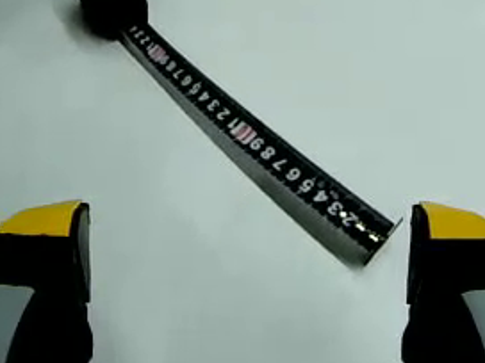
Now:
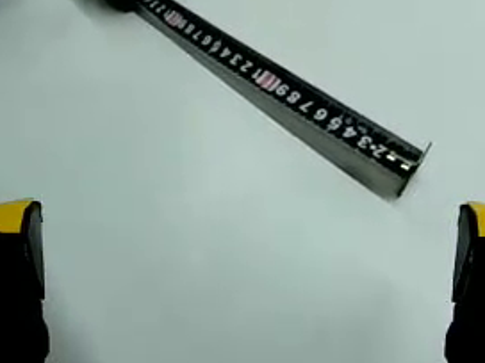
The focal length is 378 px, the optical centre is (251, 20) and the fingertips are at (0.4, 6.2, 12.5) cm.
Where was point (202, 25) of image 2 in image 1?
[183, 64]
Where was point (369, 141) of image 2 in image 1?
[340, 208]
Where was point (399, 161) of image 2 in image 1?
[368, 232]
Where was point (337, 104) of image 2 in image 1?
[312, 165]
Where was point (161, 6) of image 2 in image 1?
[145, 37]
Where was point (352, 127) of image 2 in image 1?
[324, 191]
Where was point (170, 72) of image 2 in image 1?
[149, 105]
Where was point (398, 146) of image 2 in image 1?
[369, 216]
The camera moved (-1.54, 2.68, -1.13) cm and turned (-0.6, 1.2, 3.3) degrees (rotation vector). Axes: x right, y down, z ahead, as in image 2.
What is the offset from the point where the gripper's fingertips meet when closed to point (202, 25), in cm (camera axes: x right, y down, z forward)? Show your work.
Same point in image 1: (183, 64)
Lens distortion: small
With the camera's turn undone = (183, 64) rotated by (0.6, -1.2, -3.3) degrees = (177, 64)
Shift in y = 64 - 25 = 39 px
Pixels from centre = 64 - 20 = 44 px
Depth = (focal length * move down - pixels from centre * move ahead) / shift = (378 * 2.68 - 44 * (-1.13)) / 39 = (1013.04 - (-49.72)) / 39 = 1062.76 / 39 = 27.3 cm
Right of the camera = (x - centre x) * depth / focal length = (202 - 251) * 27.3 / 378 = -3.5 cm
Down from the camera = (y - centre y) * depth / focal length = (25 - 20) * 27.3 / 378 = 0.4 cm
From the fingertips = (right, down, depth) - fingertips = (-3.5, 0.4, 27.3) - (0.4, 6.2, 12.5) = (-3.9, -5.8, 14.8) cm
Would the fingertips close on that exact spot? no
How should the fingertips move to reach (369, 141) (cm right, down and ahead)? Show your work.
Same point in image 1: (340, 208)
Lens distortion: too large to triangulate
Depth by eye ≈ 18.1 cm
Right of the camera ≈ 6.1 cm
Down from the camera ≈ 6.3 cm
From the fingertips = (right, down, depth) - fingertips = (6.1, 6.3, 18.1) - (0.4, 6.2, 12.5) = (5.7, 0.1, 5.6) cm
Would the fingertips close on that exact spot? no
